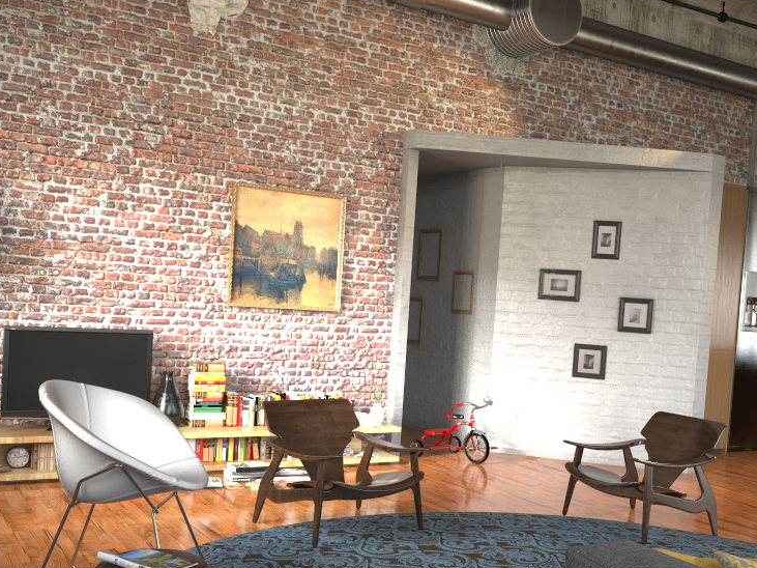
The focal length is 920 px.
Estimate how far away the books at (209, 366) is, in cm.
771.7
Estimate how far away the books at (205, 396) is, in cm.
771.9
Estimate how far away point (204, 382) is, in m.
7.693
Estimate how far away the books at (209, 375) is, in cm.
771.6
